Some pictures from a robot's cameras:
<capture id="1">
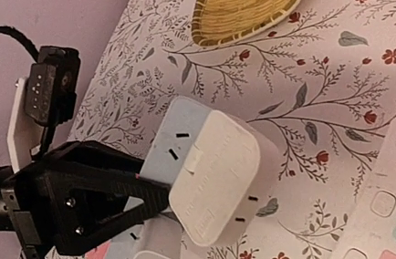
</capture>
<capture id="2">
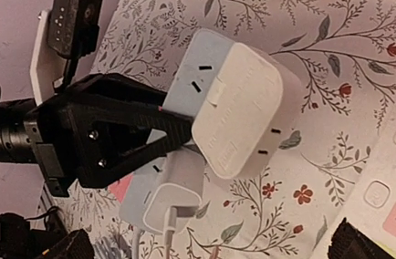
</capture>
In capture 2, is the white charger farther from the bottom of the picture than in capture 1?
Yes.

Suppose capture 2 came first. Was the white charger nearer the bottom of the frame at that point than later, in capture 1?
No.

